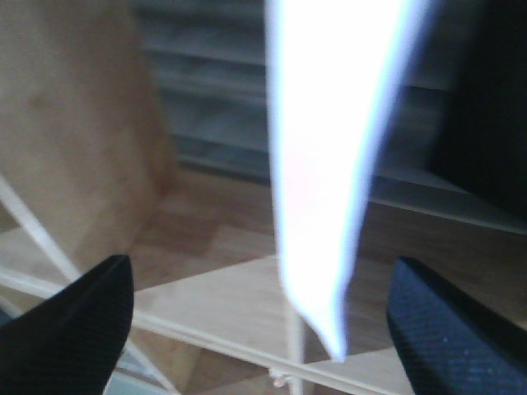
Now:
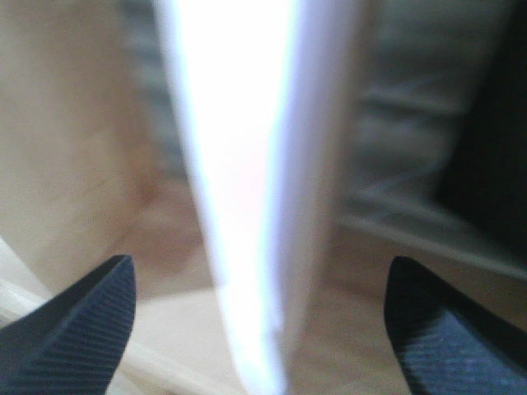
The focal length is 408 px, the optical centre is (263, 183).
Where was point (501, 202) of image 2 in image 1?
[488, 166]
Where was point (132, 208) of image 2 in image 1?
[153, 200]
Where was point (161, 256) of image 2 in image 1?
[185, 240]
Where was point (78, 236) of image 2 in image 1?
[110, 226]
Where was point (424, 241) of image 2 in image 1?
[422, 209]
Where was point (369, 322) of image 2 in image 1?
[379, 283]
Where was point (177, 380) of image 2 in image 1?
[214, 345]
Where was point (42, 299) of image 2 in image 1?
hidden
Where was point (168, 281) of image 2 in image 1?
[194, 261]
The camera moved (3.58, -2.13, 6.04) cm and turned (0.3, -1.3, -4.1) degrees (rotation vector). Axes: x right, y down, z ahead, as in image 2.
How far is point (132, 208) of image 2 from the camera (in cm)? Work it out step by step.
Same point in image 1: (153, 200)
Lens distortion: small
Without the rotation = (153, 200) rotated by (-0.3, 1.3, 4.1) degrees = (162, 194)
Parallax in x = 162 − 132 = 30 px
Pixels from centre = 162 − 263 = -101 px
Depth = (focal length × move right − pixels from centre × move ahead) ÷ parallax = (408 × 3.58 − (-101) × 6.04) ÷ 30 = (1460.64 − (-610.04)) ÷ 30 = 2070.68 ÷ 30 = 69.0 cm
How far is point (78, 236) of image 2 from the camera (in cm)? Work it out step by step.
Same point in image 1: (110, 226)
Lens distortion: small
Without the rotation = (110, 226) rotated by (-0.3, 1.3, 4.1) degrees = (118, 217)
Parallax in x = 118 − 78 = 40 px
Pixels from centre = 118 − 263 = -145 px
Depth = (focal length × move right − pixels from centre × move ahead) ÷ parallax = (408 × 3.58 − (-145) × 6.04) ÷ 40 = (1460.64 − (-875.8)) ÷ 40 = 2336.44 ÷ 40 = 58.4 cm
